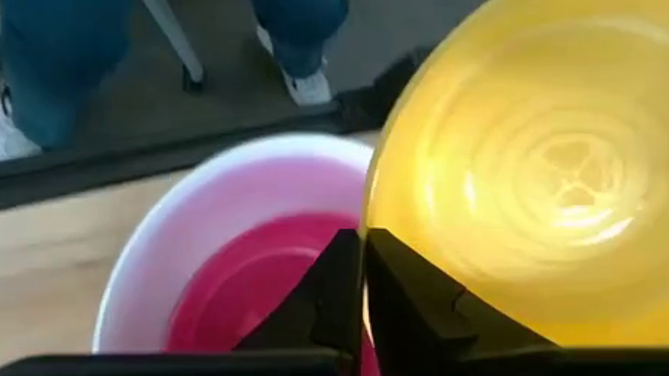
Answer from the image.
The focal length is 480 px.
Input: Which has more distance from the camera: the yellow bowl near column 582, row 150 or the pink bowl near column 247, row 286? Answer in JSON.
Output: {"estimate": "pink bowl"}
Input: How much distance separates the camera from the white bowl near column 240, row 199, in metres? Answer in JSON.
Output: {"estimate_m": 0.193}
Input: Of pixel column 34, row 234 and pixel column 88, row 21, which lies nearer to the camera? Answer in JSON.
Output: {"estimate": "pixel column 34, row 234"}
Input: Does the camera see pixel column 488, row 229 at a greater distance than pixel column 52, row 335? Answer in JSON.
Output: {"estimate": false}
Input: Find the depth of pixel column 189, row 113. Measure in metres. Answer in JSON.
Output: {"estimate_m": 0.975}
